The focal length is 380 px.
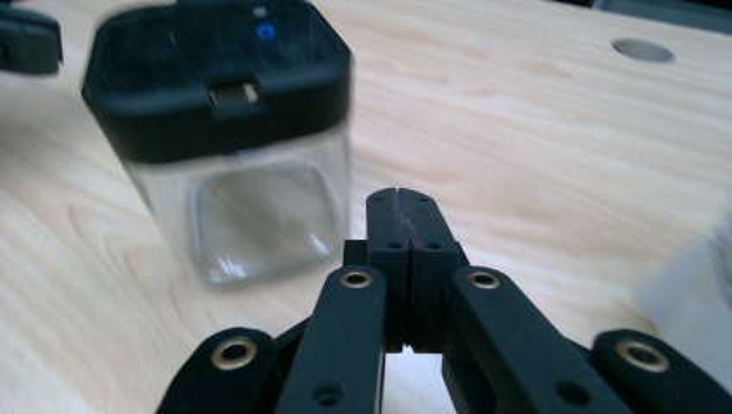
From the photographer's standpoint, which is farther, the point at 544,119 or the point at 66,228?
the point at 544,119

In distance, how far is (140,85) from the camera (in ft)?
0.32

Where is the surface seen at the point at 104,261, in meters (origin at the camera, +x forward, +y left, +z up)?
(0.163, 0.114, -0.024)

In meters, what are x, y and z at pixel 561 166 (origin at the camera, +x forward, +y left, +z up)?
(0.214, -0.112, 0.023)

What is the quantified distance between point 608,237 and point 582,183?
0.04 meters

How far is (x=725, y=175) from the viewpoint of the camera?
0.21m

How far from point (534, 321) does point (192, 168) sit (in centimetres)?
9.7

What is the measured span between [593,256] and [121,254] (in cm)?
21.2

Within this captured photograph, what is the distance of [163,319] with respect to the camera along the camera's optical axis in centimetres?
14.4

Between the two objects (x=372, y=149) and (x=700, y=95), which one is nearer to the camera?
(x=372, y=149)

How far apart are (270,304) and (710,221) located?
0.22 metres

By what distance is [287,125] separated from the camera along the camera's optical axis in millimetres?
106

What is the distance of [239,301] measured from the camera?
150mm

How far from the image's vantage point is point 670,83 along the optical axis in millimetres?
286

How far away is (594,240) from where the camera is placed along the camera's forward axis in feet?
0.58

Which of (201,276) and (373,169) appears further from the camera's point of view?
(373,169)

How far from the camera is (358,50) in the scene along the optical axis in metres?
0.31
